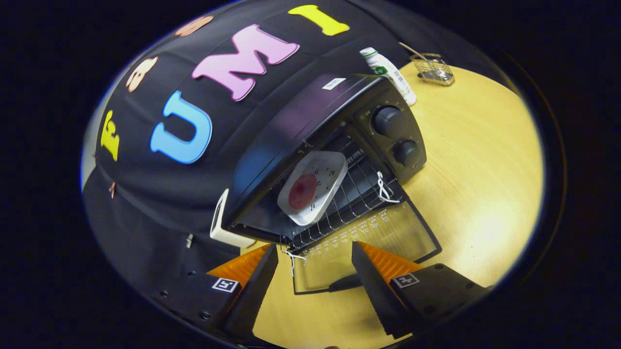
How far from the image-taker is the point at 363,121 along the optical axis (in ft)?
0.458

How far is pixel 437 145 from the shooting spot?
0.218 m

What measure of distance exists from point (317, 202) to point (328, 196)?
2.5 centimetres

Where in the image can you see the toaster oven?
[310, 140]

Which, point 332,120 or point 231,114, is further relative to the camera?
point 231,114

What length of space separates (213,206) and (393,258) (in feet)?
2.879

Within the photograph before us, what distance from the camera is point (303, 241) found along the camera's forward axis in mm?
274

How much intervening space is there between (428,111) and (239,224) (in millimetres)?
466

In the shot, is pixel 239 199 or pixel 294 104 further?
pixel 294 104

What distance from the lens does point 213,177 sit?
64.4cm

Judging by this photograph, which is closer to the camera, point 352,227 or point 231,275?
point 231,275

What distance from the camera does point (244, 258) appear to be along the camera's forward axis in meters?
0.107

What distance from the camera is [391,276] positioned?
0.075 meters

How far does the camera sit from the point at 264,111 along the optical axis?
549mm

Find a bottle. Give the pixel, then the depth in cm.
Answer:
[391, 75], 24.2 cm

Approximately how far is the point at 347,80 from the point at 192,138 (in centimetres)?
67.4

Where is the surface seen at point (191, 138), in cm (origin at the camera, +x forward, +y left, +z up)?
(50.9, 53.2, 21.1)

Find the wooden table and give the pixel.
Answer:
(485,160)

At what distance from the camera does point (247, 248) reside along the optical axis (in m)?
0.503

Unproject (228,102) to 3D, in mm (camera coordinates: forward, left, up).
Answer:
(482, 336, 355)
